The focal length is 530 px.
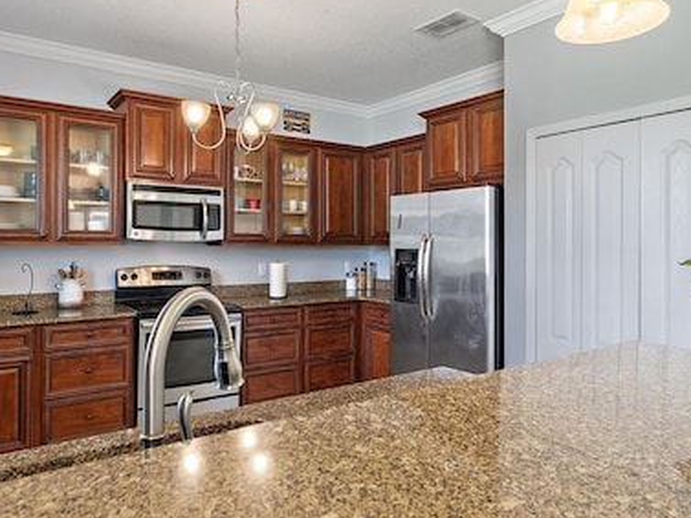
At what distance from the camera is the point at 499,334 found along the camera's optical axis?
11.2ft

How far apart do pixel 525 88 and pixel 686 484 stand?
291 centimetres

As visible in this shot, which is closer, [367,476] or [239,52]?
[367,476]

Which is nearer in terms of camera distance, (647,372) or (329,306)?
(647,372)

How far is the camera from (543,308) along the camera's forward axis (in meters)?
3.17

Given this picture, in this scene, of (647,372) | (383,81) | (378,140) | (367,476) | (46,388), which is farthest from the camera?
(378,140)

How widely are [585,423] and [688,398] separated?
13.0 inches

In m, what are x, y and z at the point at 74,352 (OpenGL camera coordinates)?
(-1.67, -0.57, -3.20)

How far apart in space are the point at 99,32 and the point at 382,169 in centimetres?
251

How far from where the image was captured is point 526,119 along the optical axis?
10.6 feet

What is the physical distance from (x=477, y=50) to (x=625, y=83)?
1269 mm

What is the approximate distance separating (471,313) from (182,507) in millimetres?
3012

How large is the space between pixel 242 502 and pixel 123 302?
11.6 ft

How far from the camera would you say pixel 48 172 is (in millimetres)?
3366

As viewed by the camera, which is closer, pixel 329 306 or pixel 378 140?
pixel 329 306

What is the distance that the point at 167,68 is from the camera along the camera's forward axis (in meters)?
4.06

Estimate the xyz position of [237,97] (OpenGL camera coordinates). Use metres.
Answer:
(-0.60, 0.89, -2.87)

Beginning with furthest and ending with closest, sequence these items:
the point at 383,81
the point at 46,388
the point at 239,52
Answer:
the point at 383,81 → the point at 239,52 → the point at 46,388

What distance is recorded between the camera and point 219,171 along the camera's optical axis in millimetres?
4069

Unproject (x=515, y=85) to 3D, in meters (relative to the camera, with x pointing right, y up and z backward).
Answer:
(1.04, 1.07, -3.29)

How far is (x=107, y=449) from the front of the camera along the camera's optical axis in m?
1.13

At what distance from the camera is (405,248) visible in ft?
13.1

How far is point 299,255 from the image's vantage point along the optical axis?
4.99 meters
